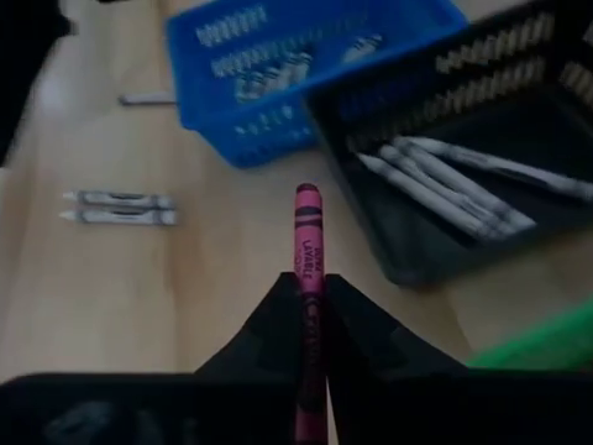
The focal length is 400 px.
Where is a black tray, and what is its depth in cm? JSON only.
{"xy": [546, 99], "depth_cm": 22.6}
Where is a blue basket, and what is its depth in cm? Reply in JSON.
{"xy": [230, 36], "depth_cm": 27.9}
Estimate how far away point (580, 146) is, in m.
0.206
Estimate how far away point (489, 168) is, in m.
0.209
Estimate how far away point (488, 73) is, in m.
0.219
